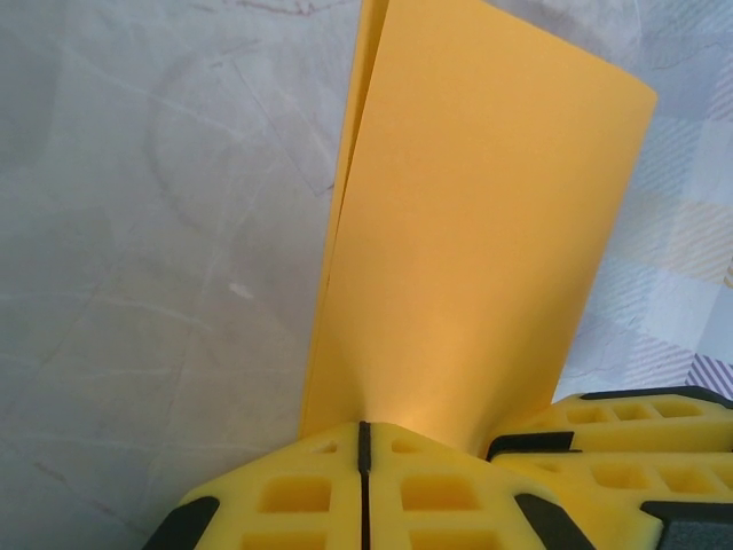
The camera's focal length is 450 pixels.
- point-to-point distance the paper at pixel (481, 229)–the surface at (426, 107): 0.031 metres
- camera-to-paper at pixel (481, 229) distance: 0.095 metres
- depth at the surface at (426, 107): 0.076 metres
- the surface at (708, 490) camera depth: 0.091 metres
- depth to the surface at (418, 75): 0.073 metres
